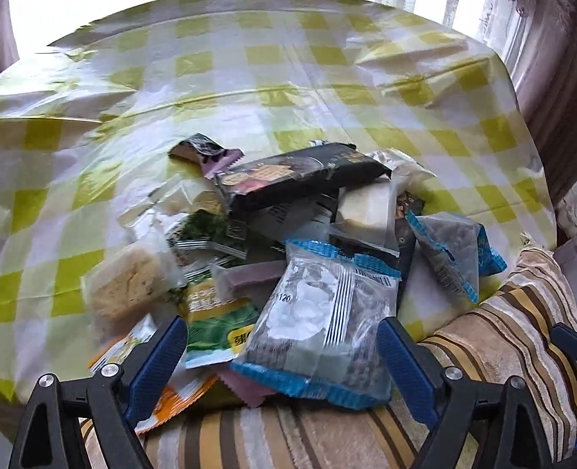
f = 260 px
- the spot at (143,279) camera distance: 0.140 m.
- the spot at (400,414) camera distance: 0.099 m.
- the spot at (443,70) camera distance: 0.307 m.
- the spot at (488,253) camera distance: 0.164 m.
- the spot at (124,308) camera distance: 0.134 m.
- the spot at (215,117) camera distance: 0.277 m.
